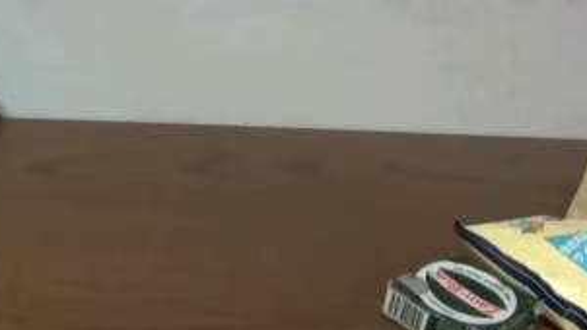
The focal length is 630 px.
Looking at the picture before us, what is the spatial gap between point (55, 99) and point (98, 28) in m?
0.08

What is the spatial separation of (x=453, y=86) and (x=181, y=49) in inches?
10.19

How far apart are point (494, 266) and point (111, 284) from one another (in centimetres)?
23.5

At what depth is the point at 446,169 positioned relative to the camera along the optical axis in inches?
22.67

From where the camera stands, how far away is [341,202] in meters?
0.50

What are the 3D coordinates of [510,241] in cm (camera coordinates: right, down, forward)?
(12.8, 4.7, 40.4)

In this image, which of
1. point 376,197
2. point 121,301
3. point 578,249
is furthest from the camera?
point 376,197

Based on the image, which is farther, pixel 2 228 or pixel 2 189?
pixel 2 189

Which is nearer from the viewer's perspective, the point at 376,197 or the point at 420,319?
the point at 420,319

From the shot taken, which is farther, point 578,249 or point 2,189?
point 2,189

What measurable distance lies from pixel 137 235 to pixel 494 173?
31.6 centimetres

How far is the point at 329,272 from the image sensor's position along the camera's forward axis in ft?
1.37

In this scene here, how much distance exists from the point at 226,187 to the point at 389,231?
0.13 meters

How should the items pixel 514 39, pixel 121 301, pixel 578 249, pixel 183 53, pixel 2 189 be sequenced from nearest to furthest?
pixel 121 301 → pixel 578 249 → pixel 2 189 → pixel 183 53 → pixel 514 39

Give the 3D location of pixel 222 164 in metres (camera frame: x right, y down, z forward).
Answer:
(-0.062, -0.001, 0.543)

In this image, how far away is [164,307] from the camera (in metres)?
0.36

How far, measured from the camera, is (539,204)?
53.3cm

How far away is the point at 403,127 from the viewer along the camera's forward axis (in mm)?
648

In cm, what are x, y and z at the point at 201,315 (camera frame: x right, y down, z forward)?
(-5.4, 8.9, 36.2)

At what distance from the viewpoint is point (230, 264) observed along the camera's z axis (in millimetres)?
413

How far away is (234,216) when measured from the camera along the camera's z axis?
46.7cm

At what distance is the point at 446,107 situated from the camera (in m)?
0.65

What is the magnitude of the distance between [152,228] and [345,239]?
137mm
